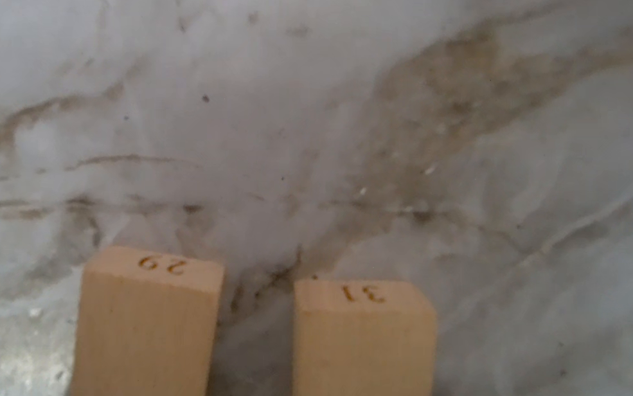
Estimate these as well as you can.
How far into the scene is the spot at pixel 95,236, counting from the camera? In this image, the depth of the spot at pixel 95,236 is roughly 85 mm.
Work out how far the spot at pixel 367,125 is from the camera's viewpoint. Measured from the camera, the spot at pixel 367,125 is 88 mm away.
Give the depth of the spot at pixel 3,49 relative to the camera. The scene depth at the spot at pixel 3,49 is 77 mm.
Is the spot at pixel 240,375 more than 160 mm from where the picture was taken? No
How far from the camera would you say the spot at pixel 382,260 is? Looking through the camera, the spot at pixel 382,260 is about 94 mm away.
